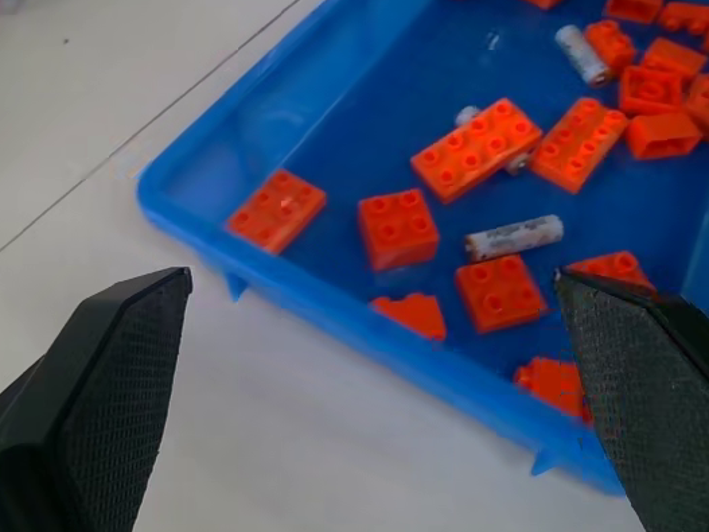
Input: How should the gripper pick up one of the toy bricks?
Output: Close the fingers on two opposite flat sides of the brick and lift it straight up.
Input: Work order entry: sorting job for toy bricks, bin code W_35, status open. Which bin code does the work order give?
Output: Bin code W_35
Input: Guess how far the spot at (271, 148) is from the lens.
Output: 26.7 cm
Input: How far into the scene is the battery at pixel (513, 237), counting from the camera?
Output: 25.1 cm
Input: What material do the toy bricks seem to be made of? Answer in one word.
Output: Plastic
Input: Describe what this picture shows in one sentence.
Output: A blue tray on a pale surface holds scattered orange toy bricks and a few worn cylinders that look like batteries, with two dark gripper fingers at the edges of the view.
